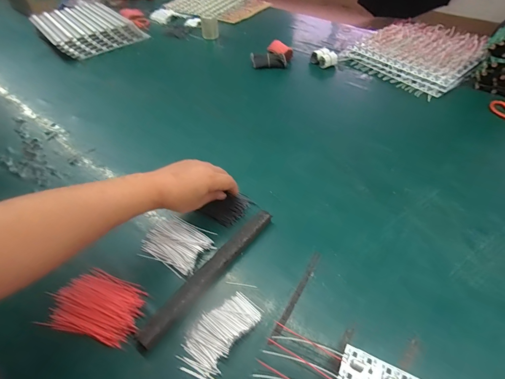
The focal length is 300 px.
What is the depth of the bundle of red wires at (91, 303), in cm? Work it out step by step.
Edge pixels: (50, 293), (135, 320)
Physical size ≈ 11.1 cm
Apparent size = √((135 - 50)² + (320 - 293)²) = 89 px
Depth = focal length × physical size / apparent size = 300 × 11.1 / 89 = 37.4 cm
